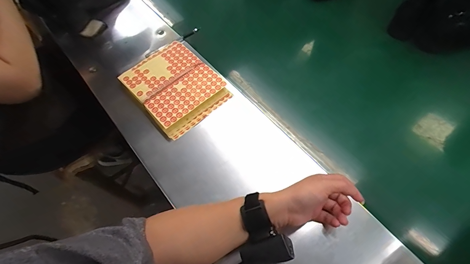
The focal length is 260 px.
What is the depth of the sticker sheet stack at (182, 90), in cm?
55.5
